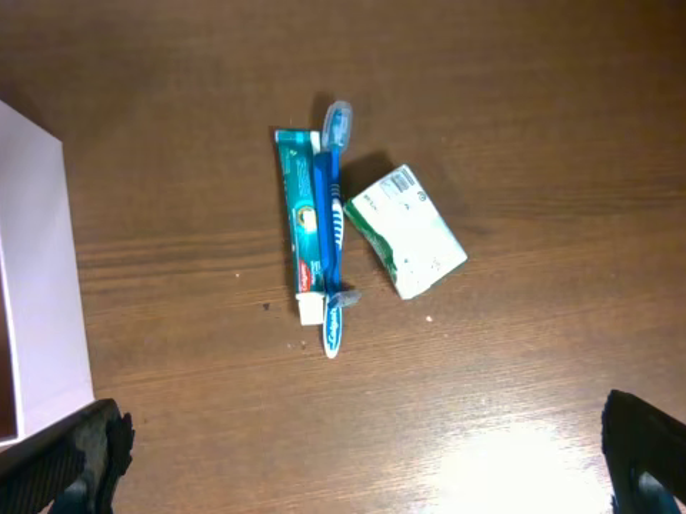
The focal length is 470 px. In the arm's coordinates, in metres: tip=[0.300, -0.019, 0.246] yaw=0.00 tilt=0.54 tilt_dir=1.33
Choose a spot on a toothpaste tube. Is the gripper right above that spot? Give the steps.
Toothpaste tube: at (297, 142)
Where the gripper would land: (298, 333)
Gap right in the picture ≈ -0.003 m
Gap up in the picture ≈ 0.145 m
Picture right, in the arm's axes = (cos(yaw), sin(yaw)) = (cos(0.00), sin(0.00)) = (1.000, 0.000)
Picture up, in the arm's axes = (-sin(yaw), cos(yaw)) = (0.000, 1.000)
Move = gap right × picture right + gap up × picture up = -0.003 × (1.000, 0.000) + 0.145 × (0.000, 1.000) = (-0.003, 0.145) m
New position = tip + move = (0.300, -0.019) + (-0.003, 0.145) = (0.297, 0.126) m
Distance to move = √((-0.003)² + 0.145²) = 0.145 m
Lined up (within 0.02 m)? 0.145 ≥ 0.02, so no
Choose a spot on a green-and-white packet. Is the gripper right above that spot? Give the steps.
Green-and-white packet: at (393, 213)
Where the gripper would land: (298, 333)
Gap right in the picture ≈ 0.065 m
Gap up in the picture ≈ 0.088 m
Picture right, in the arm's axes = (cos(yaw), sin(yaw)) = (cos(0.00), sin(0.00)) = (1.000, 0.000)
Picture up, in the arm's axes = (-sin(yaw), cos(yaw)) = (0.000, 1.000)
Move = gap right × picture right + gap up × picture up = 0.065 × (1.000, 0.000) + 0.088 × (0.000, 1.000) = (0.065, 0.088) m
New position = tip + move = (0.300, -0.019) + (0.065, 0.088) = (0.365, 0.069) m
Distance to move = √(0.065² + 0.088²) = 0.109 m
Lined up (within 0.02 m)? 0.109 ≥ 0.02, so no
